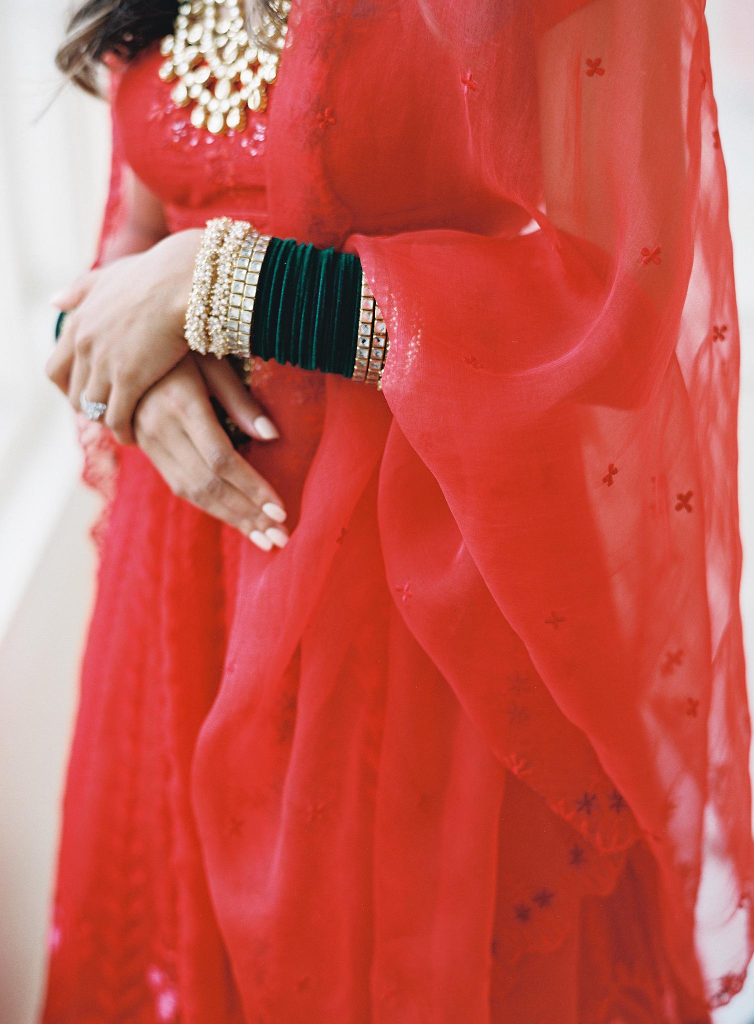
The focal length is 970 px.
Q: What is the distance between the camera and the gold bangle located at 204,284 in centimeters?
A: Around 50.0 centimetres
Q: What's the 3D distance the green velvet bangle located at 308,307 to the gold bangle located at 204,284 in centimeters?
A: Around 5.9 centimetres
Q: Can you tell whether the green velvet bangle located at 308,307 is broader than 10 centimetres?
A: No
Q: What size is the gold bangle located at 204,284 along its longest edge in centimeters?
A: Around 7.0 centimetres
